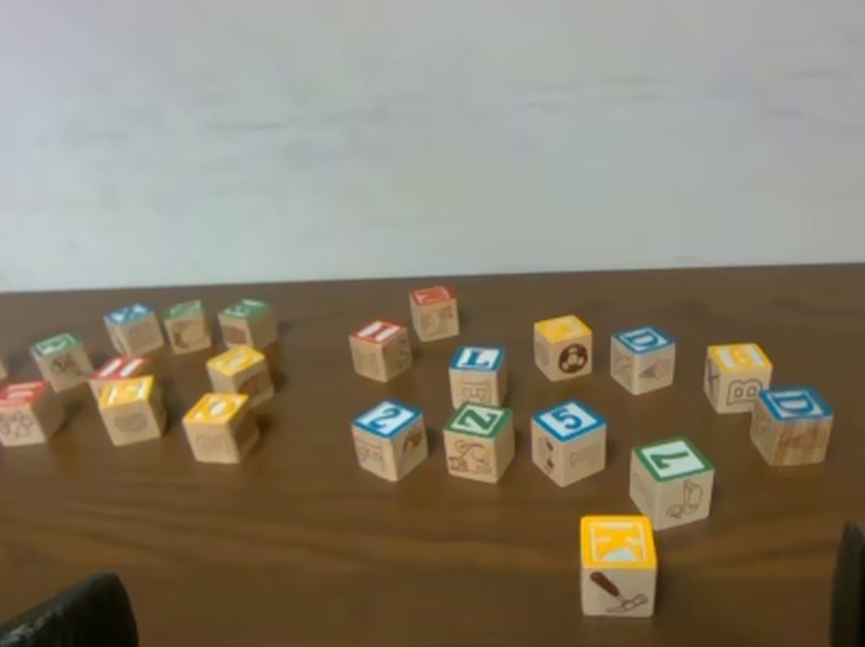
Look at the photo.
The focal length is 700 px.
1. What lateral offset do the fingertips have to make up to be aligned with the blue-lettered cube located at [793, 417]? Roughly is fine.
17 centimeters to the right
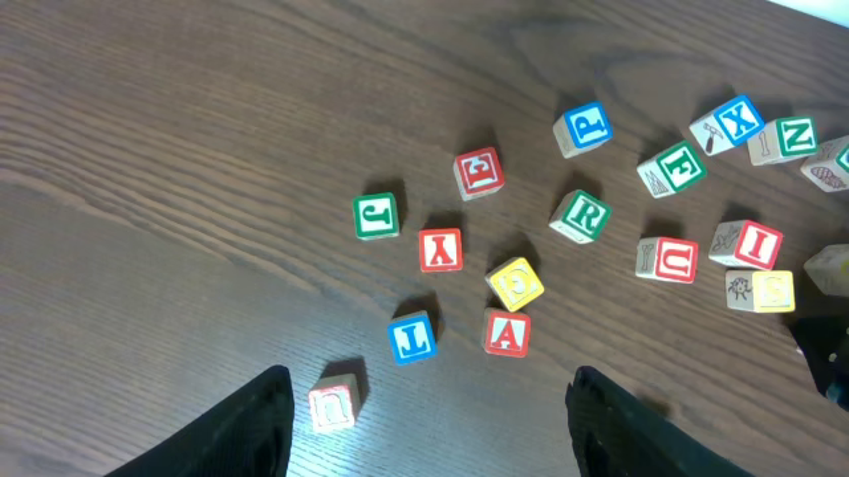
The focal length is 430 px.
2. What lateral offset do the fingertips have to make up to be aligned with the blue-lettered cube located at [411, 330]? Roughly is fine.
1 centimeter to the left
